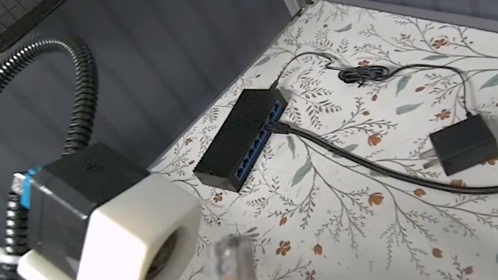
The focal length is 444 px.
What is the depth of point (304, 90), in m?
0.605
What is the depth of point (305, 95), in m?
0.597
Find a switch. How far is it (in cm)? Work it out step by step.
Pixel: (239, 139)
Opposite edges: (213, 186), (273, 84)
Span in the image = √((273 − 213)² + (186 − 84)²) = 118 px
Physical span ≈ 15.4 cm
Distance = focal length × physical span / span in the image = 444 × 15.4 / 118 = 57.9 cm
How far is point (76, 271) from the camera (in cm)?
13.0
